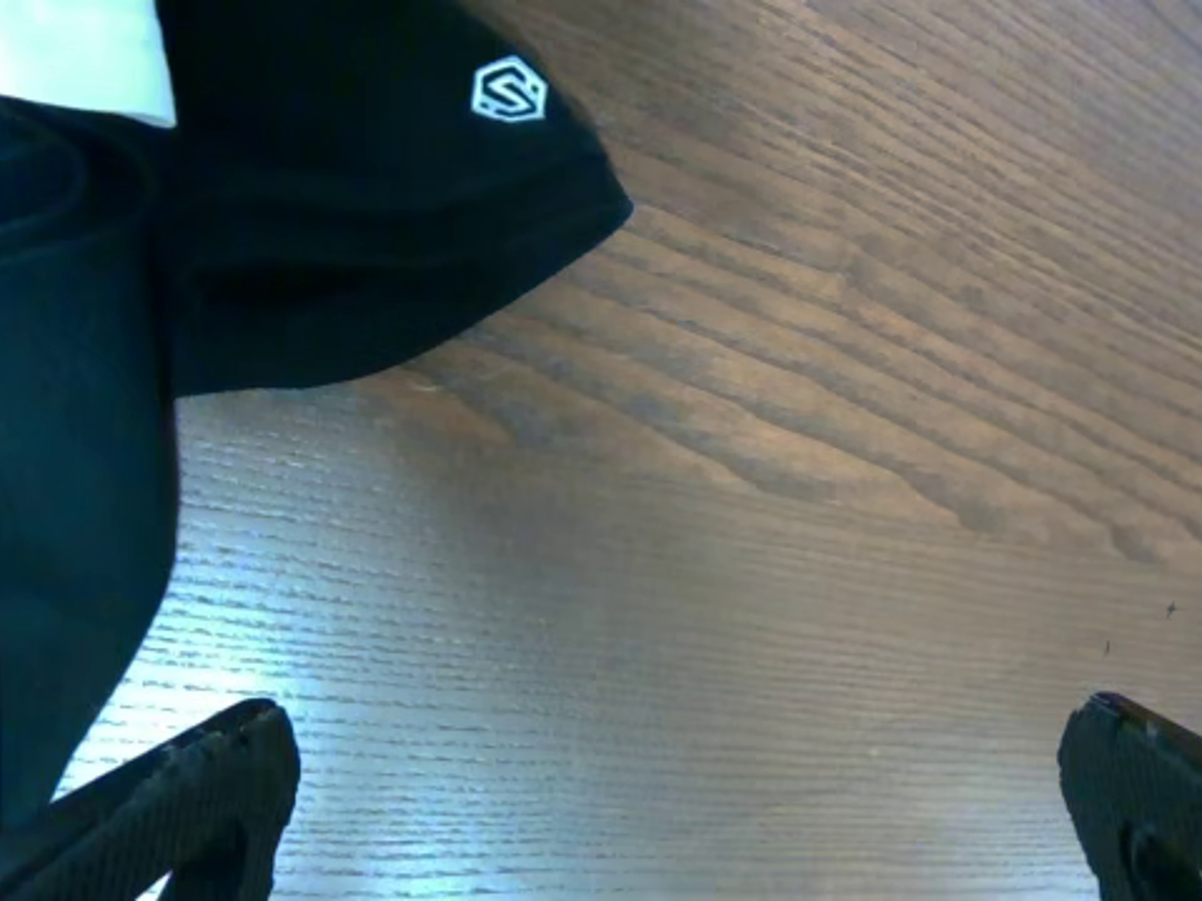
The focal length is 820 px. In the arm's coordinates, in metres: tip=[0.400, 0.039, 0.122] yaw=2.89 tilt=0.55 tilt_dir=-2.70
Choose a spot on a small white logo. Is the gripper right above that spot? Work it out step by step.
Small white logo: pixel (512, 88)
Spot straight below the gripper: (464, 528)
Gap right in the picture ≈ 0.010 m
Gap up in the picture ≈ 0.108 m
Picture right, in the arm's axes = (cos(yaw), sin(yaw)) = (cos(2.89), sin(2.89)) = (-0.969, 0.249)
Picture up, in the arm's axes = (-sin(yaw), cos(yaw)) = (-0.249, -0.969)
Move = gap right * picture right + gap up * picture up = 0.010 * (-0.969, 0.249) + 0.108 * (-0.249, -0.969) = (-0.037, -0.102) m
Target = tip + move = (0.400, 0.039) + (-0.037, -0.102) = (0.363, -0.063) m
Length of the move = sqrt((-0.037)^2 + (-0.102)^2) = 0.109 m
Lined up (within 0.02 m)? 0.109 >= 0.02, so no
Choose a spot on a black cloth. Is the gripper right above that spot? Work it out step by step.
Black cloth: pixel (261, 249)
Spot straight below the gripper: (464, 528)
Gap right in the picture ≈ -0.045 m
Gap up in the picture ≈ 0.067 m
Picture right, in the arm's axes = (cos(yaw), sin(yaw)) = (cos(2.89), sin(2.89)) = (-0.969, 0.249)
Picture up, in the arm's axes = (-sin(yaw), cos(yaw)) = (-0.249, -0.969)
Move = gap right * picture right + gap up * picture up = -0.045 * (-0.969, 0.249) + 0.067 * (-0.249, -0.969) = (0.027, -0.076) m
Target = tip + move = (0.400, 0.039) + (0.027, -0.076) = (0.427, -0.037) m
Length of the move = sqrt(0.027^2 + (-0.076)^2) = 0.081 m
Lined up (within 0.02 m)? 0.081 >= 0.02, so no
